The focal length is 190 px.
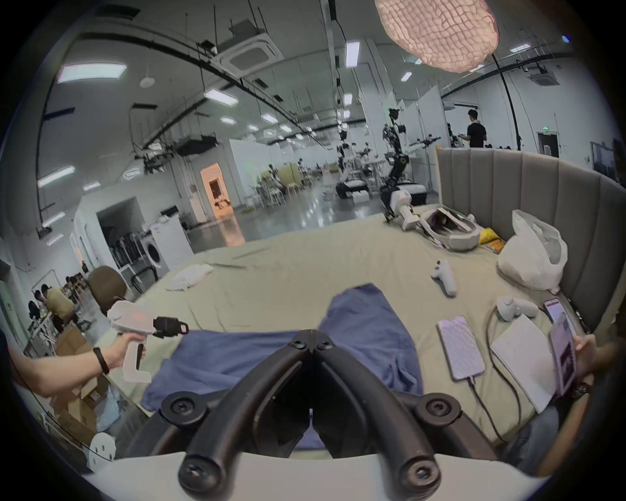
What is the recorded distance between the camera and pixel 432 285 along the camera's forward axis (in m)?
0.45

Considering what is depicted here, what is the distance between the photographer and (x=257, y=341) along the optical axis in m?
0.42

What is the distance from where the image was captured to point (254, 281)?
0.71m

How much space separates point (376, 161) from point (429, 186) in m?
1.15

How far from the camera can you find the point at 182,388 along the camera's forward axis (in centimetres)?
28.8

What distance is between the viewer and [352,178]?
409.9cm

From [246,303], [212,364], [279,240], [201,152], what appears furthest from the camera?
[201,152]

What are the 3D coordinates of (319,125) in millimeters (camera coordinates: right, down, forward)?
(274, -5226, 6617)

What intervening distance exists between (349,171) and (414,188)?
1876 millimetres

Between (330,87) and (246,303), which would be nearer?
(246,303)

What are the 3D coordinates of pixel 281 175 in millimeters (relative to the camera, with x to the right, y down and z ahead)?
(-1218, -2913, 6782)

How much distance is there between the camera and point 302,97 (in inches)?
238.26

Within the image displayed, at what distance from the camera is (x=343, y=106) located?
5858 millimetres

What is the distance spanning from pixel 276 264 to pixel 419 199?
2.39 metres

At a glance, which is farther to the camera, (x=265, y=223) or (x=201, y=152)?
(x=201, y=152)

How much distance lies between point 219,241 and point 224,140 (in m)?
5.12

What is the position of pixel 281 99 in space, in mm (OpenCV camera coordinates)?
(-1362, -6448, 6116)

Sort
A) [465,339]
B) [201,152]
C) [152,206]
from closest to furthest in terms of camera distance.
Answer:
[465,339] < [152,206] < [201,152]

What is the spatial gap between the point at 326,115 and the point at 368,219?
7.66 metres

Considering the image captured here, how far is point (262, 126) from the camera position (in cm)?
638.1

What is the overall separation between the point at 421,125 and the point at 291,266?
349.0 cm

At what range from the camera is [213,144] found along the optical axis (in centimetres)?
587.4

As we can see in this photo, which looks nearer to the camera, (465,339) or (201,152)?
(465,339)
